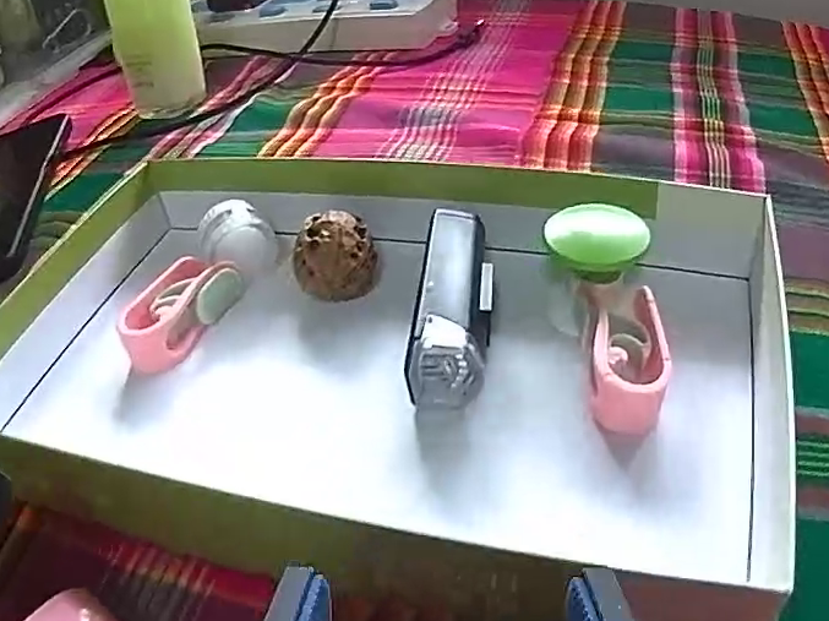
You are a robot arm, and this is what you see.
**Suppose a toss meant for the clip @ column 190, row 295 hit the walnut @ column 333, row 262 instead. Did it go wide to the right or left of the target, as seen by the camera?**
Right.

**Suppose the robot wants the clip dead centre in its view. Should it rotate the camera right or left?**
Left.

